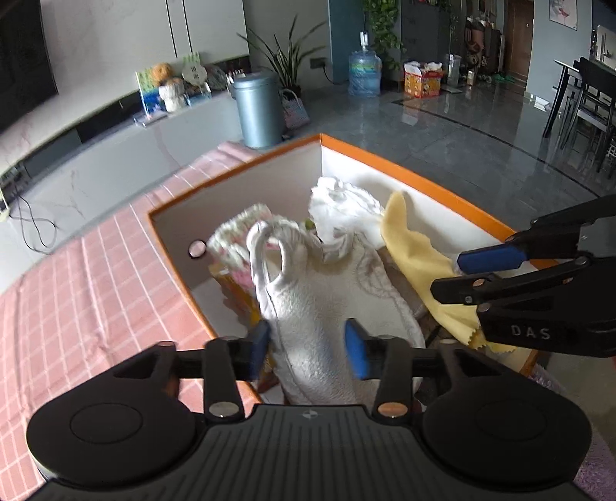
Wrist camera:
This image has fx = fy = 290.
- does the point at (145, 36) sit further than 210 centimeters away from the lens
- no
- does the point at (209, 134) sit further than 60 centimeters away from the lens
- yes
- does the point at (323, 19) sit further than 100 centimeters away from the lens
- yes
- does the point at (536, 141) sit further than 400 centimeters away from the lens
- no
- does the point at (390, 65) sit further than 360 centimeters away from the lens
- no
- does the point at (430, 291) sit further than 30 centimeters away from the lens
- no
